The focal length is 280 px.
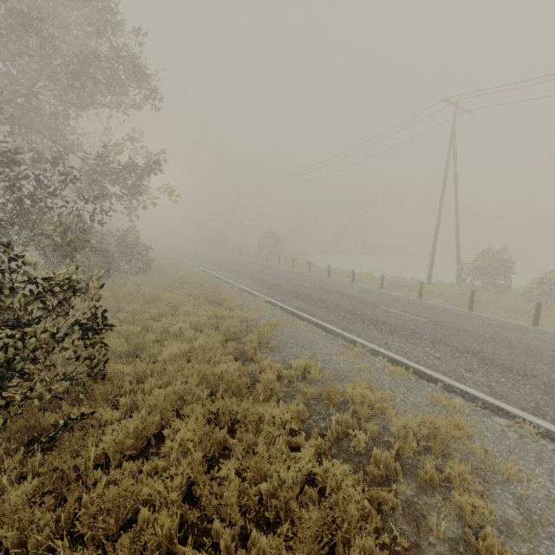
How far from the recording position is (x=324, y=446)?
4547 mm

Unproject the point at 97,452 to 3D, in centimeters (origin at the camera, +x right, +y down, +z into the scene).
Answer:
(-267, 260, 412)

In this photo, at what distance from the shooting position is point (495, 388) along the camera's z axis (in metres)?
6.25

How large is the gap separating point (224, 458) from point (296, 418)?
1.44 m

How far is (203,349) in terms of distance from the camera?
7871 mm

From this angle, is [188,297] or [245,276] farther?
[245,276]

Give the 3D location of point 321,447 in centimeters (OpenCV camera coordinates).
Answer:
(74, 287, 468)

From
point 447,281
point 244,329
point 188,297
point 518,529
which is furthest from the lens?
point 447,281

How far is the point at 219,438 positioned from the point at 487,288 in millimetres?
20003

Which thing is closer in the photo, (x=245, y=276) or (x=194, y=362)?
(x=194, y=362)

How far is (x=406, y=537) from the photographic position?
3.41 meters

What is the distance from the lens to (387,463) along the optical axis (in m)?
4.15

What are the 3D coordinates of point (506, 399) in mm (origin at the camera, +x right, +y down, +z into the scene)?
(4847, 2585, 5887)

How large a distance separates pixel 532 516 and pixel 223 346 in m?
7.23

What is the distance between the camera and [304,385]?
21.4 ft

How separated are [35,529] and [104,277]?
601 inches

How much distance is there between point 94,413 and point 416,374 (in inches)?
277

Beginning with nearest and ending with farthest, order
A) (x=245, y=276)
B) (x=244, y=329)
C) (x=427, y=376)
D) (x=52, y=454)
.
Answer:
(x=52, y=454) < (x=427, y=376) < (x=244, y=329) < (x=245, y=276)

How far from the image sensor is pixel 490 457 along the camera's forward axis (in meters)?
4.38

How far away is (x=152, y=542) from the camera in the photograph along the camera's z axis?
3.09 m

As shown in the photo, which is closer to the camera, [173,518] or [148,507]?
[173,518]
